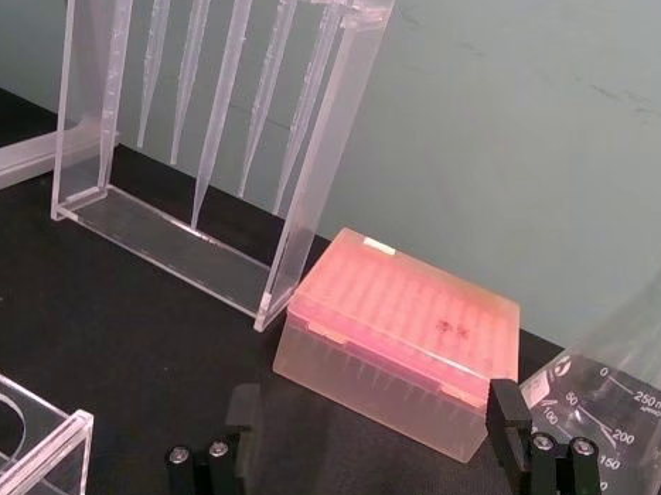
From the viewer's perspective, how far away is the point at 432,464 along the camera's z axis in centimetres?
27.9

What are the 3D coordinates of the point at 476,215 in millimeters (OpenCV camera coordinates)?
(182, -40, 694)

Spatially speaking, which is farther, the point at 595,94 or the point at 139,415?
the point at 595,94

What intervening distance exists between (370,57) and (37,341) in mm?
212

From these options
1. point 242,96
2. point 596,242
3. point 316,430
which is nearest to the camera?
point 316,430

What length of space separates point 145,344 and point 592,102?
0.522m

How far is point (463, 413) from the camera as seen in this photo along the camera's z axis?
270mm

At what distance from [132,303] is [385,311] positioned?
0.139 meters

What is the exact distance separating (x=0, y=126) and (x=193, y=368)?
0.914 ft

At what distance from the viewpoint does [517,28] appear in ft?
1.897

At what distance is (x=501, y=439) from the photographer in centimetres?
15.1

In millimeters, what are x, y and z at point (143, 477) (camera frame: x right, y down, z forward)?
(-76, 94, 230)

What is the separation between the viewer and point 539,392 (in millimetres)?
279

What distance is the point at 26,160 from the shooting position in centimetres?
36.8

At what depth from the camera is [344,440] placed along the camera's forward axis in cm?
27.5

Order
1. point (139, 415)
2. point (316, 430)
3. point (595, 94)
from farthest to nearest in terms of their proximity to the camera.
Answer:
point (595, 94) → point (316, 430) → point (139, 415)

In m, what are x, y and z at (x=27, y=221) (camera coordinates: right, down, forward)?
(-0.185, -0.016, 0.340)

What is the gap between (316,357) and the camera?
28.3 cm

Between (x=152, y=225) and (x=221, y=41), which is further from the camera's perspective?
(x=221, y=41)

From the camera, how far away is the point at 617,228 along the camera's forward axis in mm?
641

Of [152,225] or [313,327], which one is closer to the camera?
[313,327]
